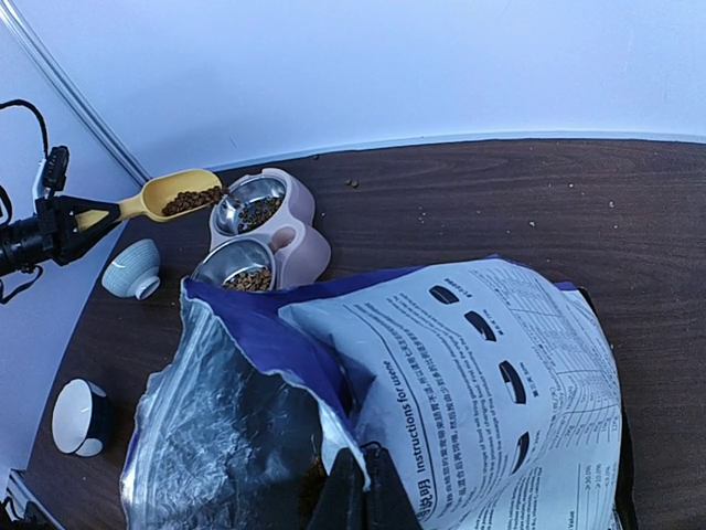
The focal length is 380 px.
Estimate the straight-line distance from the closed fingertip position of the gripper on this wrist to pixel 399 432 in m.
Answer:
0.021

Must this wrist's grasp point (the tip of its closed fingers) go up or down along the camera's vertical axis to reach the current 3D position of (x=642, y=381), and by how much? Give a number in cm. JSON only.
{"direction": "down", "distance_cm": 5.9}

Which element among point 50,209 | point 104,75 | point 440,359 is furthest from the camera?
point 104,75

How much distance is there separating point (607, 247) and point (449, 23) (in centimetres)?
33.8

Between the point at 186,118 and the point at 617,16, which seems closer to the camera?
the point at 617,16

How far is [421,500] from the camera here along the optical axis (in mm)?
99

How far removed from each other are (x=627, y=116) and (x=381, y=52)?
1.250ft

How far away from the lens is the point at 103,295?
23.75 inches

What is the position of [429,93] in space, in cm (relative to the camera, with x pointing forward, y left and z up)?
(50.2, -10.4, 24.7)

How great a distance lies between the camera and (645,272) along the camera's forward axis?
12.95 inches

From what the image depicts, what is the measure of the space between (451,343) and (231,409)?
93 mm

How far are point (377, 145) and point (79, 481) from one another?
0.713m

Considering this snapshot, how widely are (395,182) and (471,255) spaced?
166 millimetres

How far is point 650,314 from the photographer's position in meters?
0.304

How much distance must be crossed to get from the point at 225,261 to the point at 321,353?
0.376m

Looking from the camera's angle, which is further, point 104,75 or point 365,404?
point 104,75

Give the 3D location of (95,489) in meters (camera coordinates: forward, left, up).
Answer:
(0.373, 0.375, -0.324)

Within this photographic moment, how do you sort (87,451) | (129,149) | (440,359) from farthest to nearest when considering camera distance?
(129,149), (87,451), (440,359)

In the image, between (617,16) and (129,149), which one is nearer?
(617,16)

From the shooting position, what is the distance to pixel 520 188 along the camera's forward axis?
1.464 ft

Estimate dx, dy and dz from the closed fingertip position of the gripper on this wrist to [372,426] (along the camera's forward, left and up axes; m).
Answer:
(0.015, -0.003, 0.004)

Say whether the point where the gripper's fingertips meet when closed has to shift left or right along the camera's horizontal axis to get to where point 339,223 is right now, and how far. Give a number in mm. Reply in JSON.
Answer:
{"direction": "left", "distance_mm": 28}

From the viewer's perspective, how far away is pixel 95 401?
39.1cm

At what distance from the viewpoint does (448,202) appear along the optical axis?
18.45 inches

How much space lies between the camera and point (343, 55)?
1.572 ft

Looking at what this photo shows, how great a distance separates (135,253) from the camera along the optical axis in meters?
0.492

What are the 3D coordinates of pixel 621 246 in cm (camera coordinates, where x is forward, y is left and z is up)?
(35.5, -30.1, 1.8)
